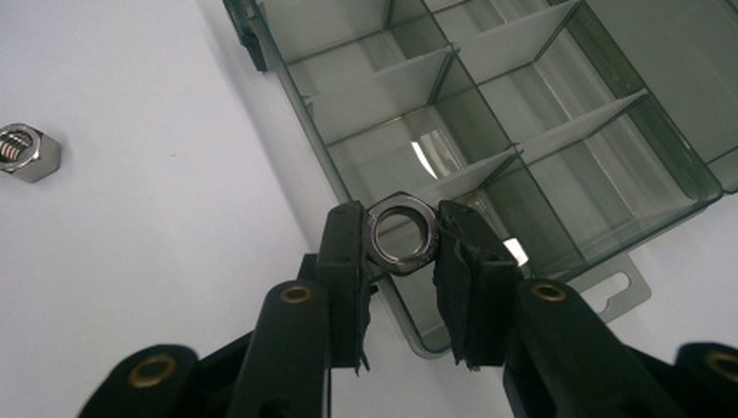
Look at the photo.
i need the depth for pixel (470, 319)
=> 7.7 centimetres.
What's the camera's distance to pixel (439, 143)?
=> 18.2 centimetres.
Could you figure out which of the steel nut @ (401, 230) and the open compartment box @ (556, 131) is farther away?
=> The steel nut.
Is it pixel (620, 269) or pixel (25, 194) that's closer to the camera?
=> Pixel (620, 269).
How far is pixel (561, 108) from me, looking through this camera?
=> 19.2 centimetres.
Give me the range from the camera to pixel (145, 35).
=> 18.8 centimetres.
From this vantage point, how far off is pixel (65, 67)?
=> 17.9 centimetres.
